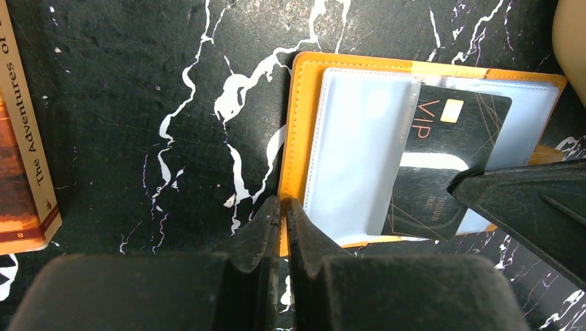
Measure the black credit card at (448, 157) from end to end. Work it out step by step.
Physical span ≈ 8.3 cm
Endpoints: (426, 237), (467, 91)
Apparent span = √((467 − 426)² + (237 − 91)²) = 152 px
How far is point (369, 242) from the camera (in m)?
0.172
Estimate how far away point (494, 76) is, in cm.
14.9
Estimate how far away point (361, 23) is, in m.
0.125
